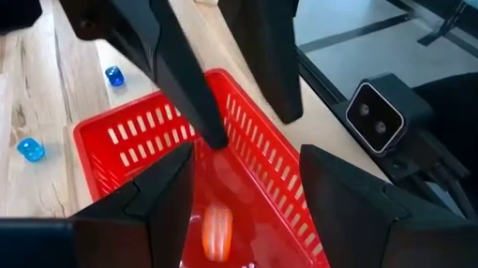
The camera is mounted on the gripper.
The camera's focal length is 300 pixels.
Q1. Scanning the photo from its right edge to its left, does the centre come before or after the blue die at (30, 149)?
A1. before

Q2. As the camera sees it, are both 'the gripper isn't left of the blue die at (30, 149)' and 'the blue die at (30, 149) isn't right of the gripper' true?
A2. yes

